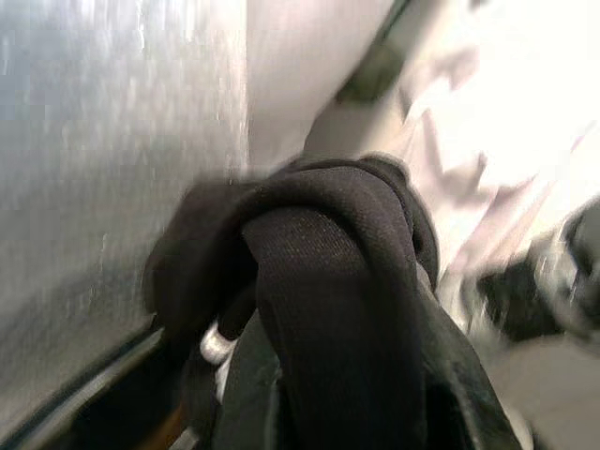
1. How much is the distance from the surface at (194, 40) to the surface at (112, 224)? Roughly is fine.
Around 9 cm, point to point.
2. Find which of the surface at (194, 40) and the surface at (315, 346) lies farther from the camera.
That would be the surface at (194, 40).
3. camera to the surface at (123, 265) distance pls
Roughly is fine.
It's 19 cm away.
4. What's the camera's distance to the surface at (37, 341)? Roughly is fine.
About 19 cm.
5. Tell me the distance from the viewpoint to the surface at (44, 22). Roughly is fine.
Around 12 cm.
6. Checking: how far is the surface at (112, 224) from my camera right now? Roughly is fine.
Around 17 cm.
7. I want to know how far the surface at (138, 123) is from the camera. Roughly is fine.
15 cm from the camera.
